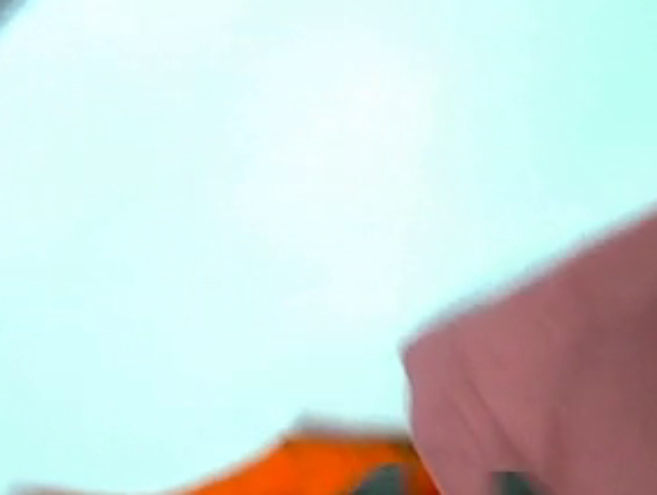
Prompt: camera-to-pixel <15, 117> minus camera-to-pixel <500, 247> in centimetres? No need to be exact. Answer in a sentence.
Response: The distance from the camera to pixel <15, 117> minus the distance to pixel <500, 247> comes out to 9 cm.

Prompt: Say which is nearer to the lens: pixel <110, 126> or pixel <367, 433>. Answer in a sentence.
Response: Looking at pixel <110, 126> and pixel <367, 433>, the camera sits closer to pixel <367, 433>.

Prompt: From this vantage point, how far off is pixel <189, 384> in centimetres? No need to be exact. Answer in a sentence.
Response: The estimated depth of pixel <189, 384> from the camera is 29 cm.

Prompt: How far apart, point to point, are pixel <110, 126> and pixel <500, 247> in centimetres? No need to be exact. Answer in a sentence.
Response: distance from pixel <110, 126> to pixel <500, 247> is roughly 13 cm

